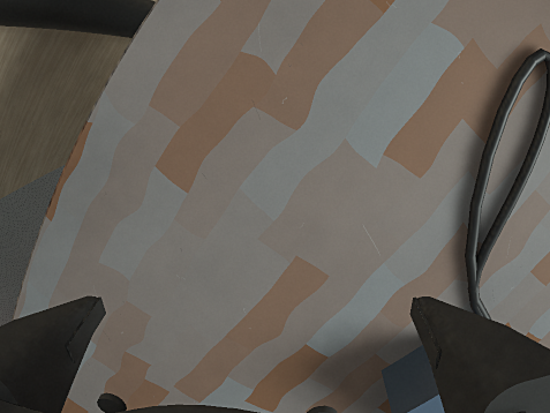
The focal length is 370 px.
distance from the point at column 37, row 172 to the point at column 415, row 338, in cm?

80.8 cm.

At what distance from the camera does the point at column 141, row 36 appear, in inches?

6.4 in.

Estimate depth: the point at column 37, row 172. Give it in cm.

71.5 cm.

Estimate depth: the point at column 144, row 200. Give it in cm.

19.3 cm.

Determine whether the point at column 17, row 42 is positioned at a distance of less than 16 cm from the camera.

Nope.

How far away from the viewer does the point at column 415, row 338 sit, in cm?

21.8 cm.

